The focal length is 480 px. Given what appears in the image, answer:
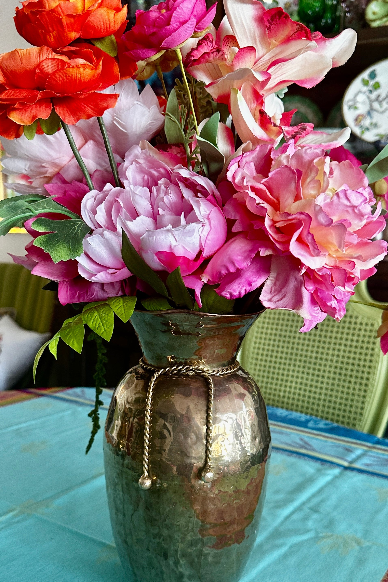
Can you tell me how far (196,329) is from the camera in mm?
369

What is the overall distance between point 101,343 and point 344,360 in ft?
2.34

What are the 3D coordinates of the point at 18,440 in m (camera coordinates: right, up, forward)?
(-0.28, -0.24, 0.75)

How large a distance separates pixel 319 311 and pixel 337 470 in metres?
0.45

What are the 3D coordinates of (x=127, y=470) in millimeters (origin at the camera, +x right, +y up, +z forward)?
(-53, -143, 379)

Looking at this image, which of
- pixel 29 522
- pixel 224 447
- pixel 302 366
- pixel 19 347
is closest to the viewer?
pixel 224 447

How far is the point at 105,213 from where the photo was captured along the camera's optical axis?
13.1 inches

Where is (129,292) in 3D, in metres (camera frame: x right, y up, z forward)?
(-0.05, 0.00, 0.36)

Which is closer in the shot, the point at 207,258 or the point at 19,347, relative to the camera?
the point at 207,258

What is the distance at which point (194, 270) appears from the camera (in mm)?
324

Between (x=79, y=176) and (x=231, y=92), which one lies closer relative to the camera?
(x=231, y=92)

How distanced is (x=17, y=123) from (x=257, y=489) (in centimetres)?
34

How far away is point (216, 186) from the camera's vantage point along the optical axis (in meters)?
0.36

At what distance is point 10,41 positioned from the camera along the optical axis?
2.50 metres

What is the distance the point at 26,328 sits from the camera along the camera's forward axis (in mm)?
2061

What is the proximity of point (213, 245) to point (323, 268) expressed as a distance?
74 millimetres

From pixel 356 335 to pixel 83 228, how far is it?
832 millimetres

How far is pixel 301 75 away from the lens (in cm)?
35

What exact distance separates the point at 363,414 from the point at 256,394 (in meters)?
0.67

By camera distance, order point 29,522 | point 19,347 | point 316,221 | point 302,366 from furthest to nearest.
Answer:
1. point 19,347
2. point 302,366
3. point 29,522
4. point 316,221

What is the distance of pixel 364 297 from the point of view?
1.04 m

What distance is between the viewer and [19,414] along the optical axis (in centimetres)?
86

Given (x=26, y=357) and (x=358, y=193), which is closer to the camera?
(x=358, y=193)
